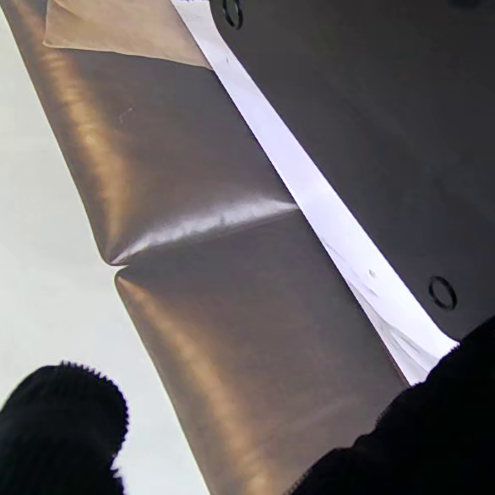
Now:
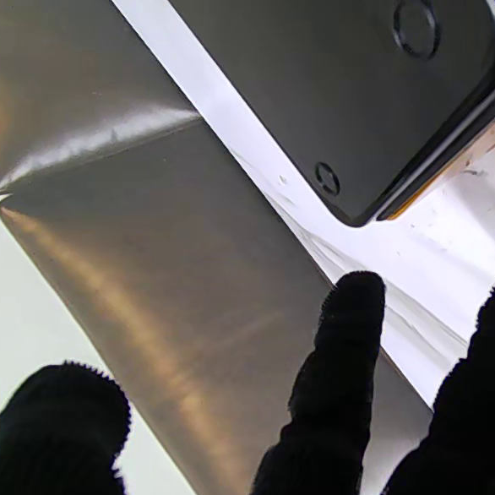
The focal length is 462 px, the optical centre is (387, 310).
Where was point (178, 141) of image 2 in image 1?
[277, 229]
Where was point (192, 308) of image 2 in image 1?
[270, 387]
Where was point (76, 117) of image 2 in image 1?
[193, 202]
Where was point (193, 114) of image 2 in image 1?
[293, 206]
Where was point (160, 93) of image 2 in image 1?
[267, 186]
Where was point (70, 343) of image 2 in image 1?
[156, 409]
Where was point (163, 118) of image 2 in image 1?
[266, 208]
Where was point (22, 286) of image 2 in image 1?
[123, 350]
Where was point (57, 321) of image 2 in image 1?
[147, 386]
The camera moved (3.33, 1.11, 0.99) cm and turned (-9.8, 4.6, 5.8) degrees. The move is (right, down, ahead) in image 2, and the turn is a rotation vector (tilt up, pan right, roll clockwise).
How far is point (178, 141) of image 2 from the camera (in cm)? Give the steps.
In image 1: (277, 229)
Lens distortion: small
Without the rotation = (277, 229) rotated by (9.8, -4.6, -5.8) degrees = (219, 156)
Shift in x = 219 - 178 = 41 px
Pixels from centre = 219 - 387 = -168 px
Depth = (focal length * move right - pixels from centre * move ahead) / shift = (462 * 3.33 - (-168) * 0.99) / 41 = (1538.46 - (-166.32)) / 41 = 1704.78 / 41 = 41.6 cm
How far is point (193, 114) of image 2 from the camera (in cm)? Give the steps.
In image 1: (293, 206)
Lens distortion: small
Without the rotation = (293, 206) rotated by (9.8, -4.6, -5.8) degrees = (232, 129)
Shift in x = 232 - 193 = 39 px
Pixels from centre = 232 - 387 = -155 px
Depth = (focal length * move right - pixels from centre * move ahead) / shift = (462 * 3.33 - (-155) * 0.99) / 39 = (1538.46 - (-153.45)) / 39 = 1691.91 / 39 = 43.4 cm
